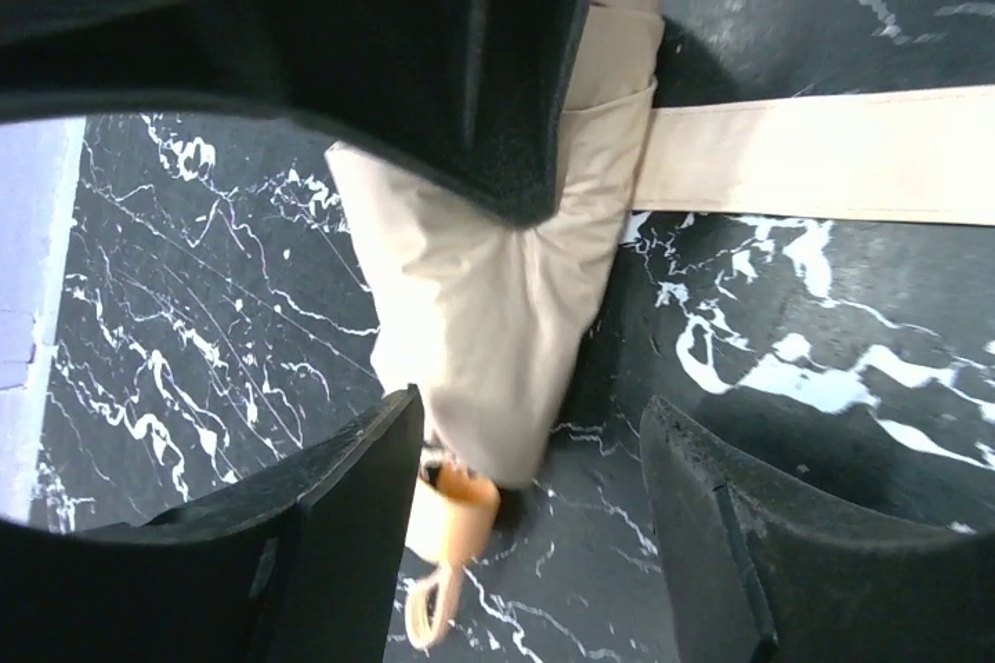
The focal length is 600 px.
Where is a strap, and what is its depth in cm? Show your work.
Location: (988, 155)
Opposite edges: (883, 94), (883, 220)
Apparent span = 220 − 94 = 126 px
Actual span ≈ 3.0 cm
Distance from the camera = focal length × actual span ÷ apparent span = 600 × 3.0 ÷ 126 = 14.3 cm
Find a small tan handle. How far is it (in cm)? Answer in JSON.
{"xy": [455, 504], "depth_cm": 18.4}
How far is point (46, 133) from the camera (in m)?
0.441
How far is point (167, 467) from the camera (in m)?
0.354
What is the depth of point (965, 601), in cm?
4.2
